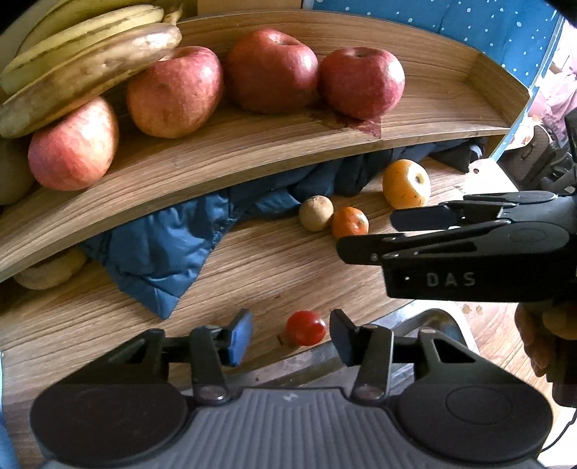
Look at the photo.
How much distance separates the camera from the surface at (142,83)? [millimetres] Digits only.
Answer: 115
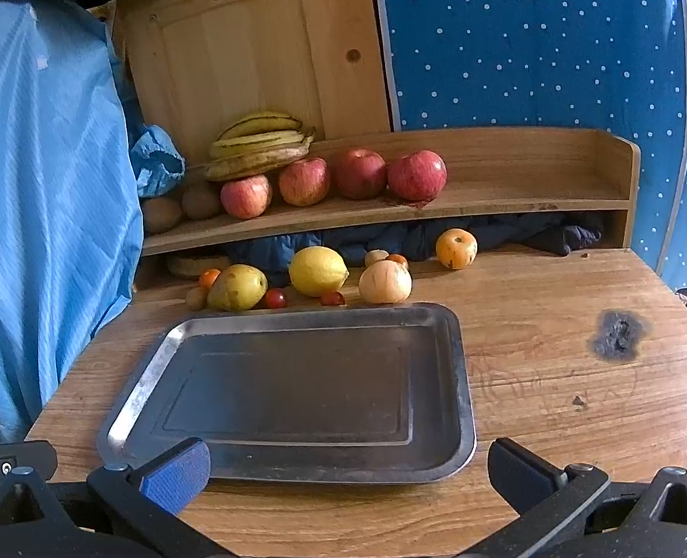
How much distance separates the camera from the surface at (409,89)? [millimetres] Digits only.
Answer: 516
